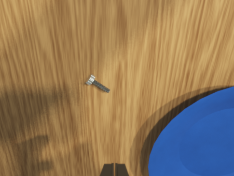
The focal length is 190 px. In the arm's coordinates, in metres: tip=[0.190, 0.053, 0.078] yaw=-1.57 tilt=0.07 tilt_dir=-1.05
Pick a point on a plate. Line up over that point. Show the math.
Plate: at (217, 137)
Spot straight below the gripper: (109, 88)
Error right in the image ~ 0.117 m
Error up in the image ~ -0.062 m
Image right, in the arm's axes = (cos(yaw), sin(yaw)) = (cos(-1.57), sin(-1.57)) = (0.001, -1.000)
Image up, in the arm's axes = (-sin(yaw), cos(yaw)) = (1.000, 0.001)
Move = error right * image right + error up * image up = 0.117 * (0.001, -1.000) + (-0.062) * (1.000, 0.001) = (-0.062, -0.117) m
Target = tip + move = (0.190, 0.053) + (-0.062, -0.117) = (0.128, -0.064) m
Length of the move = sqrt((-0.062)**2 + (-0.117)**2) = 0.132 m
Already lined up (within 0.02 m)? 0.132 >= 0.02, so no
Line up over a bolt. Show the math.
Bolt: at (95, 83)
Spot straight below the gripper: (109, 88)
Error right in the image ~ -0.012 m
Error up in the image ~ 0.010 m
Image right, in the arm's axes = (cos(yaw), sin(yaw)) = (cos(-1.57), sin(-1.57)) = (0.001, -1.000)
Image up, in the arm's axes = (-sin(yaw), cos(yaw)) = (1.000, 0.001)
Move = error right * image right + error up * image up = -0.012 * (0.001, -1.000) + 0.010 * (1.000, 0.001) = (0.010, 0.012) m
Target = tip + move = (0.190, 0.053) + (0.010, 0.012) = (0.200, 0.065) m
Length of the move = sqrt(0.010**2 + 0.012**2) = 0.016 m
Already lined up (within 0.02 m)? 0.016 < 0.02, so yes
